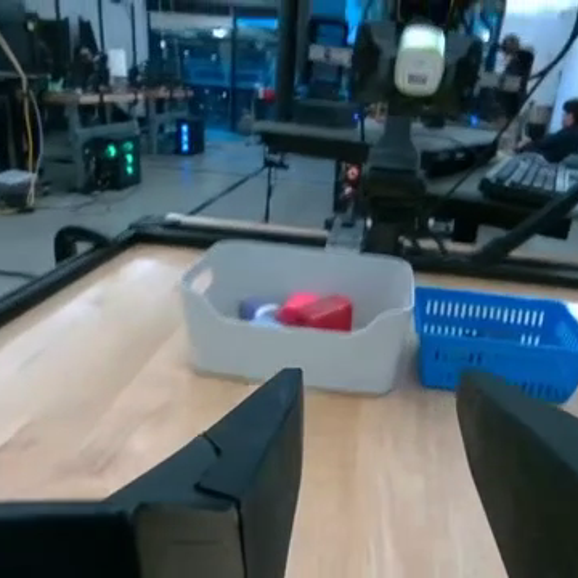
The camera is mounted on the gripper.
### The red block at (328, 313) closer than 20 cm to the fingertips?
Nope

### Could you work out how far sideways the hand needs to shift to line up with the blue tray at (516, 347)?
13.8 cm to the right

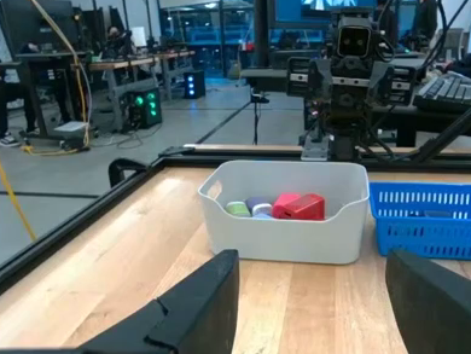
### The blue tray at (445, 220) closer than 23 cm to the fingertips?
Nope

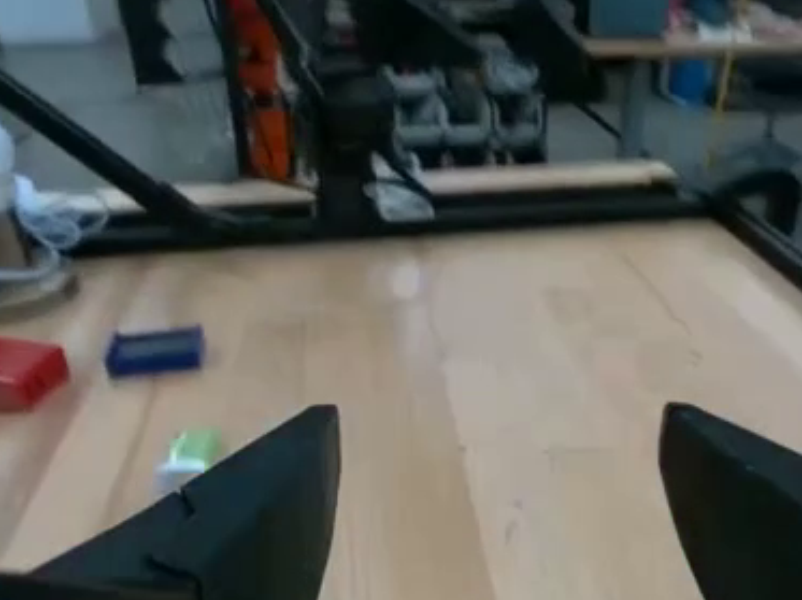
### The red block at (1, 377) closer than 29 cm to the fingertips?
Nope

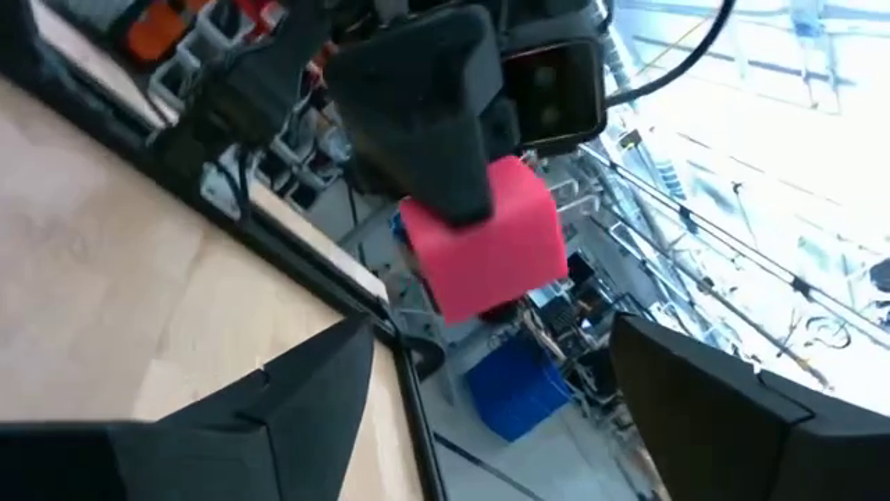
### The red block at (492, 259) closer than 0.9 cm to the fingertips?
Nope

